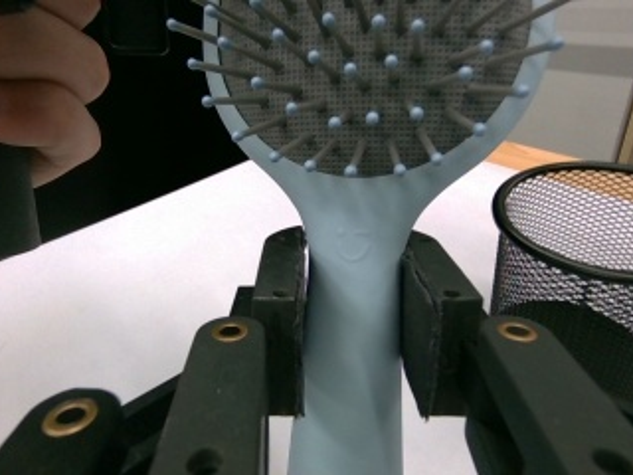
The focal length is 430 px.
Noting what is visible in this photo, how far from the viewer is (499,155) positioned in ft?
1.605

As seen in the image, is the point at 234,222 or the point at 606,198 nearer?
the point at 606,198

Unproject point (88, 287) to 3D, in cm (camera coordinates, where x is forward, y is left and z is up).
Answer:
(34.2, 18.4, -4.1)

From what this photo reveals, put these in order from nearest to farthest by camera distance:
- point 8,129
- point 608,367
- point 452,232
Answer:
point 8,129
point 608,367
point 452,232

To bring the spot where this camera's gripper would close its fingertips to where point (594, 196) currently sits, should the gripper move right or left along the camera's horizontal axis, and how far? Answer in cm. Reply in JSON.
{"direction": "right", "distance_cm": 12.9}

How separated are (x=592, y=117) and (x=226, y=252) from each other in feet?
4.373

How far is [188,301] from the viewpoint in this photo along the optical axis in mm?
316

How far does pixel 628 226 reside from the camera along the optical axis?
208mm

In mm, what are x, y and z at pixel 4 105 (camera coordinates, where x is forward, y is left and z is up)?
(118, 88, 37)

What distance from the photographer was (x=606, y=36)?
1.167 meters

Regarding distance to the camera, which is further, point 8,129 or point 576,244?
point 576,244

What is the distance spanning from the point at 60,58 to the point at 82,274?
0.280 m

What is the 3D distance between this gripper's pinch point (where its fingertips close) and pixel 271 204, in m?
0.316

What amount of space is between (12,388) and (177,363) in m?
0.104

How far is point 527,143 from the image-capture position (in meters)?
1.471

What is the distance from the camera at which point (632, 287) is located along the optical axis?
0.157m

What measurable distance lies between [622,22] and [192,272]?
132.9 cm

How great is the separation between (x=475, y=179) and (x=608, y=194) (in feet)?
0.683

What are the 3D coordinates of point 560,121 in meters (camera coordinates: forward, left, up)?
(1.355, -0.767, 0.364)

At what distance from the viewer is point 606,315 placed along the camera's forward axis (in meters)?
0.167

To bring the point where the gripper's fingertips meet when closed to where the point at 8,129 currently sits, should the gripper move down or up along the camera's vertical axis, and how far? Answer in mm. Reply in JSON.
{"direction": "up", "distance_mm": 38}

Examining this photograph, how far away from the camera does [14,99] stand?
12.0cm

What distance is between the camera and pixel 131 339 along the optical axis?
290mm

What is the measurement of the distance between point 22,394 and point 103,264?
0.430ft

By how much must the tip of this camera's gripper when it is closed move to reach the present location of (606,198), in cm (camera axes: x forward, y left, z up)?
(9.7, -13.4, 2.5)

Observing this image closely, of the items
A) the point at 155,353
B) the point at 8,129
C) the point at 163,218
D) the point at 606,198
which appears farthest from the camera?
the point at 163,218

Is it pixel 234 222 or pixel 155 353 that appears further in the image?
pixel 234 222
